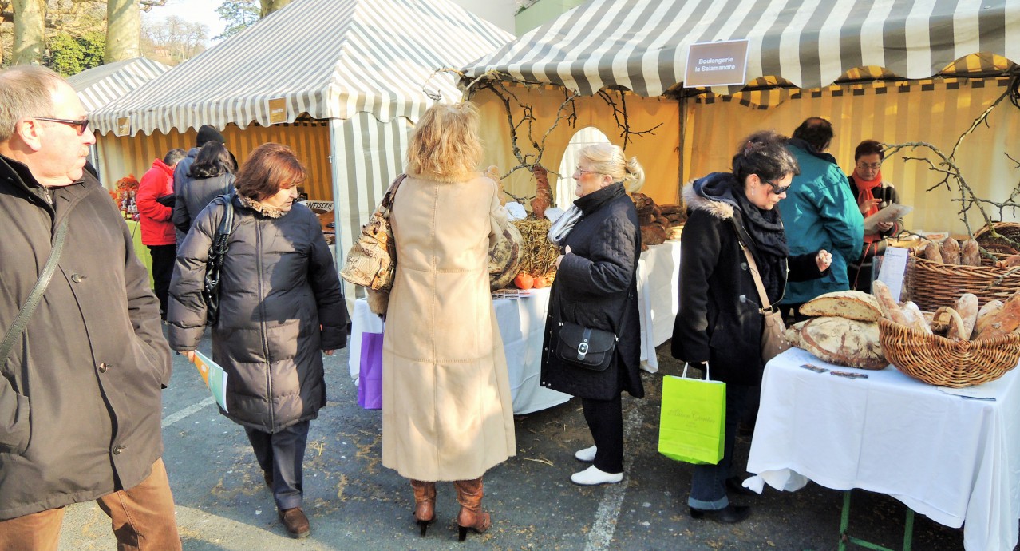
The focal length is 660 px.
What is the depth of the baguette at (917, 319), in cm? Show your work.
Opposite edges: (907, 301), (929, 334)
Actual span: about 13.6 cm
Span in pixels = sqrt((929 - 907)^2 + (334 - 301)^2) = 40 px
Distance from the camera = focal length * actual span / span in pixels = 660 * 13.6 / 40 = 224.4 cm
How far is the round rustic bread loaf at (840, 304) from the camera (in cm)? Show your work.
Opposite edges: (799, 307), (882, 315)
Actual span: about 31.7 cm
Span in pixels = sqrt((882 - 799)^2 + (315 - 307)^2) = 83 px
Distance from the camera = focal length * actual span / span in pixels = 660 * 31.7 / 83 = 252.1 cm
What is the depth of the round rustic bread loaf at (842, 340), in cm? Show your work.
Opposite edges: (797, 338), (882, 352)
Actual span: about 32.0 cm
Span in pixels = sqrt((882 - 797)^2 + (352 - 338)^2) = 86 px
Distance from the camera = focal length * actual span / span in pixels = 660 * 32.0 / 86 = 245.6 cm
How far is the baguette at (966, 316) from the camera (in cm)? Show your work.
Opposite edges: (971, 293), (961, 337)
Actual span: about 15.9 cm
Span in pixels = sqrt((971 - 961)^2 + (337 - 293)^2) = 45 px
Distance from the camera = focal length * actual span / span in pixels = 660 * 15.9 / 45 = 233.2 cm
